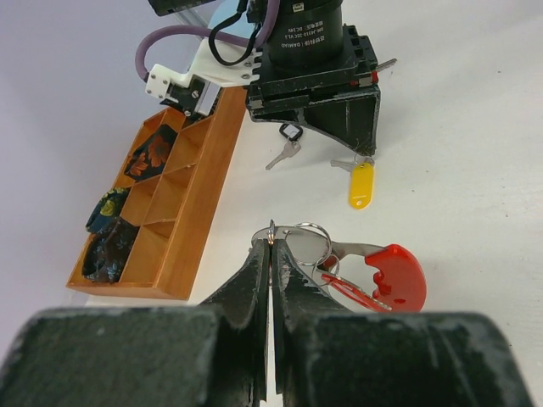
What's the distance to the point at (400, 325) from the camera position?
Around 3.3 cm

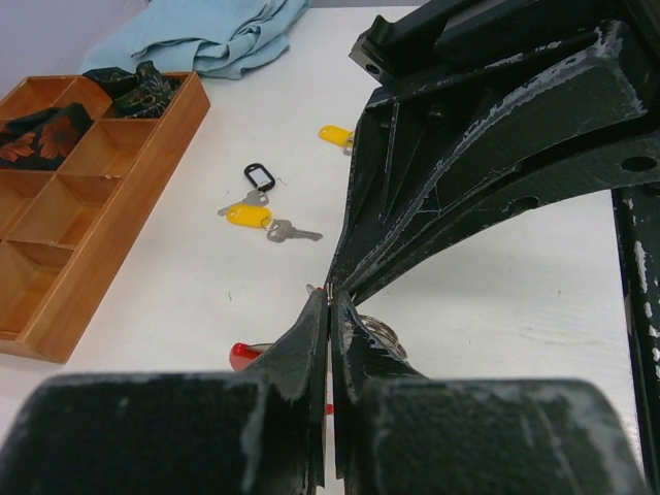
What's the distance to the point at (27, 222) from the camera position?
Around 37.7 cm

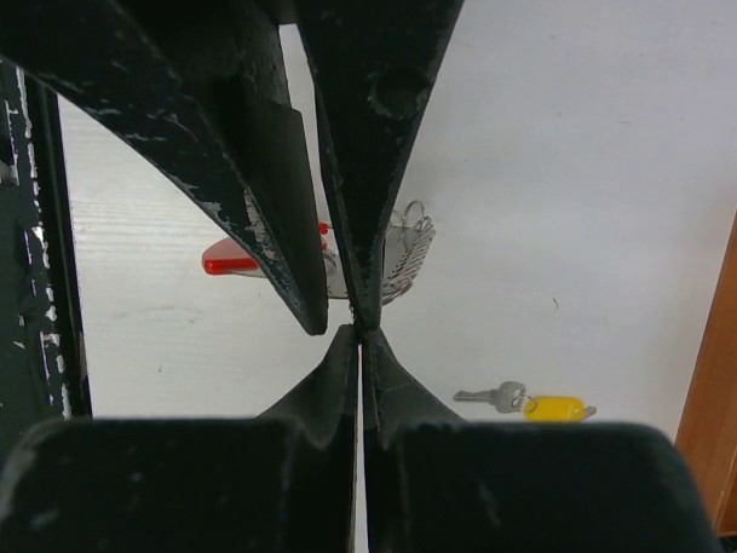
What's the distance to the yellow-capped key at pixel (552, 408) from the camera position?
Around 34.8 cm

